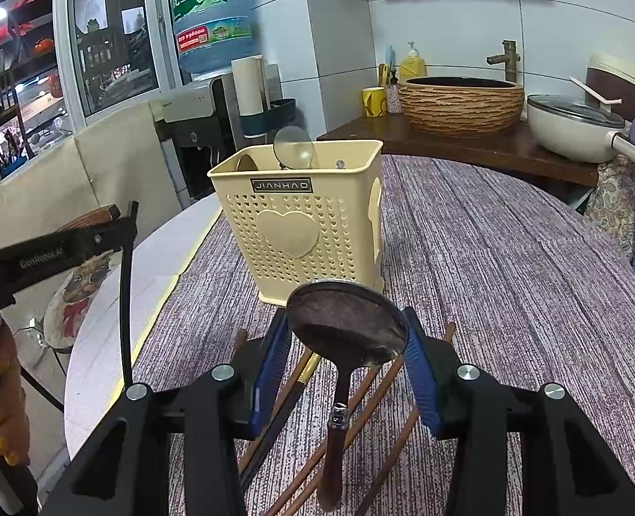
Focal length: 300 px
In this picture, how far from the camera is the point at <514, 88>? roughly 554 mm
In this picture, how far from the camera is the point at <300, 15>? roughly 690 mm
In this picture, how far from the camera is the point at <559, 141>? roughly 476 mm
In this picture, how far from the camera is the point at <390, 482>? roughly 162 mm
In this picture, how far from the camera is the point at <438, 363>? roughly 80 mm
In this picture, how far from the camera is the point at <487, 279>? roughly 294 mm
